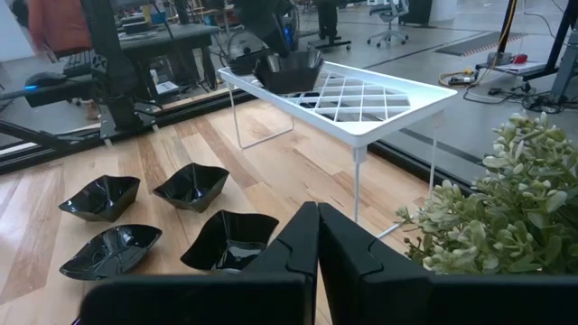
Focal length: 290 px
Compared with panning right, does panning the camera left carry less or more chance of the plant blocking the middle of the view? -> Less
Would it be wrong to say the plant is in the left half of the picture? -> Yes
